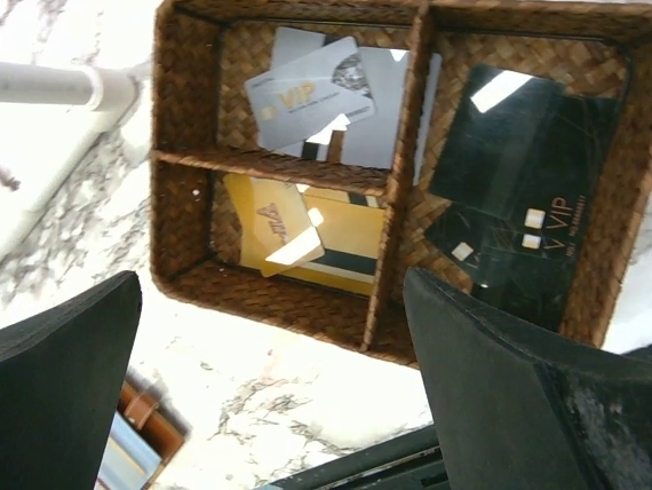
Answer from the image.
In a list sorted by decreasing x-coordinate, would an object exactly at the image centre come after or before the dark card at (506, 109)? after
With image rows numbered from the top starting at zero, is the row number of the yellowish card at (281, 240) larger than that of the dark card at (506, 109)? yes
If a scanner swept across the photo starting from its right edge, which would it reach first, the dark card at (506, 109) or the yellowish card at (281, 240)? the dark card
